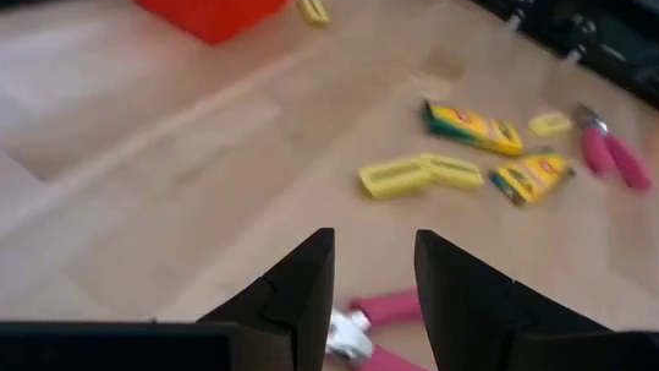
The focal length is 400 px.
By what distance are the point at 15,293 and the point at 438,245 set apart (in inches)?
7.30

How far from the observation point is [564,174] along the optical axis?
370 mm

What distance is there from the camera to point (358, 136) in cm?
32.3

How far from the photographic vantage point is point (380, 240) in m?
0.261

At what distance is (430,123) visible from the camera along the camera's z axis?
1.161 ft

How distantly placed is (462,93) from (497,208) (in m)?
0.163

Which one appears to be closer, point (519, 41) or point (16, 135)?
point (16, 135)

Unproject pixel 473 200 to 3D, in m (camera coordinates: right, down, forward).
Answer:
(0.117, 0.012, 0.319)

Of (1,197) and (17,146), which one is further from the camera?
(17,146)

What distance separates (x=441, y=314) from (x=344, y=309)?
14.3 centimetres

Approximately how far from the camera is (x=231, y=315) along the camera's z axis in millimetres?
61

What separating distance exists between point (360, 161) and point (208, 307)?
0.157m

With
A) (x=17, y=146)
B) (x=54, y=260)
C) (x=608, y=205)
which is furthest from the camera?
(x=608, y=205)

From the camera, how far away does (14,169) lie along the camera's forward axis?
210mm

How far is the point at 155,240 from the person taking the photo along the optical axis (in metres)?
0.211

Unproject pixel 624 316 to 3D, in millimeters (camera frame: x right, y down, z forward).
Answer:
(218, 97, 288)

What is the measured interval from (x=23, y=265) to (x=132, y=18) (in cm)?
22.6

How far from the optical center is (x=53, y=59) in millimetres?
269

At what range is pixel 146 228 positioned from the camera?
213mm

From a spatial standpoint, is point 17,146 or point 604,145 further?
point 604,145

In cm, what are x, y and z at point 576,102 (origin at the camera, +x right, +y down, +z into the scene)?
(33.3, -11.2, 52.2)

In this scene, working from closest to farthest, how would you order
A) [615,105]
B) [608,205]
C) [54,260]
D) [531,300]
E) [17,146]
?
1. [531,300]
2. [54,260]
3. [17,146]
4. [608,205]
5. [615,105]

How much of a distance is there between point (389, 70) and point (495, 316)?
1.239ft
